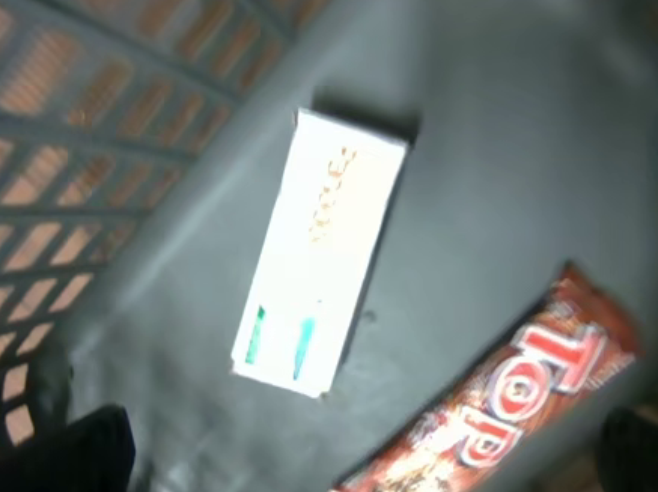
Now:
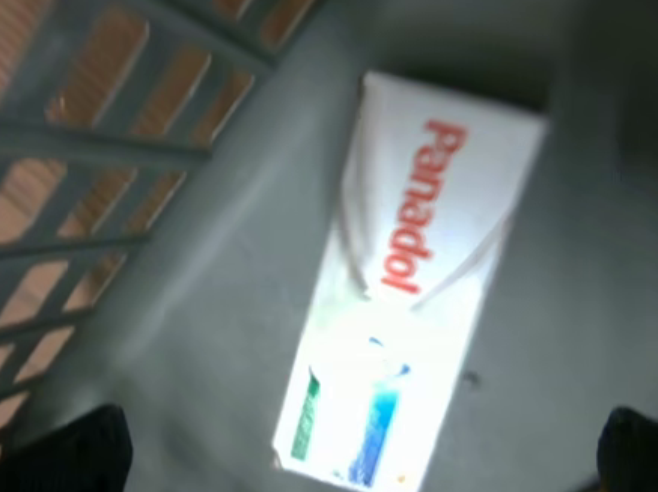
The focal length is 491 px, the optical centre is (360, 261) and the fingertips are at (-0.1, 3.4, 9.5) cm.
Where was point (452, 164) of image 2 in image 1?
[350, 169]
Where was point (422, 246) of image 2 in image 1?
[331, 220]
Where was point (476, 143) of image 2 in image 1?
[365, 157]
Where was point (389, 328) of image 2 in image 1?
[311, 272]
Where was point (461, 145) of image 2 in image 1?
[356, 157]
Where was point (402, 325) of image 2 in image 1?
[319, 270]
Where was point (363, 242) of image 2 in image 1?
[295, 217]
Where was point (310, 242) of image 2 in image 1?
[262, 220]
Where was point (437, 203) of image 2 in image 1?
[340, 195]
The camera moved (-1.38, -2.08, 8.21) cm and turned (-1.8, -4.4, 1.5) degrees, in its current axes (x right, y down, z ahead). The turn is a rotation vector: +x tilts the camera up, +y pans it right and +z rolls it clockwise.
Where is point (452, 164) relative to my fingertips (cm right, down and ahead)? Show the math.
Same point in image 1: (350, 169)
Lens distortion: small
Corrected for the turn = (350, 169) rotated by (1.8, 4.4, -1.5) degrees = (385, 153)
Parallax in x = 385 - 452 = -67 px
Pixels from centre = 385 - 360 = 25 px
Depth = (focal length × move right - pixels from centre × move ahead) / parallax = (491 × (-1.38) - 25 × 8.21) / (-67) = (-677.58 - 205.25) / (-67) = -882.83 / (-67) = 13.2 cm
Right of the camera = (x - centre x) × depth / focal length = (452 - 360) × 13.2 / 491 = 2.5 cm
Down from the camera = (y - centre y) × depth / focal length = (164 - 261) × 13.2 / 491 = -2.6 cm
Offset = (right, down, depth) - fingertips = (2.5, -2.6, 13.2) - (-0.1, 3.4, 9.5) = (2.6, -6.0, 3.7) cm
Between the fingers? no
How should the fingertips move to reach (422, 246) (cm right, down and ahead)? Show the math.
Same point in image 1: (331, 220)
Lens distortion: small
Corrected for the turn = (331, 220) rotated by (1.8, 4.4, -1.5) degrees = (367, 205)
Parallax in x = 367 - 422 = -55 px
Pixels from centre = 367 - 360 = 7 px
Depth = (focal length × move right - pixels from centre × move ahead) / parallax = (491 × (-1.38) - 7 × 8.21) / (-55) = (-677.58 - 57.47) / (-55) = -735.05 / (-55) = 13.4 cm
Right of the camera = (x - centre x) × depth / focal length = (422 - 360) × 13.4 / 491 = 1.7 cm
Down from the camera = (y - centre y) × depth / focal length = (246 - 261) × 13.4 / 491 = -0.4 cm
Offset = (right, down, depth) - fingertips = (1.7, -0.4, 13.4) - (-0.1, 3.4, 9.5) = (1.8, -3.8, 3.9) cm
Between the fingers? no
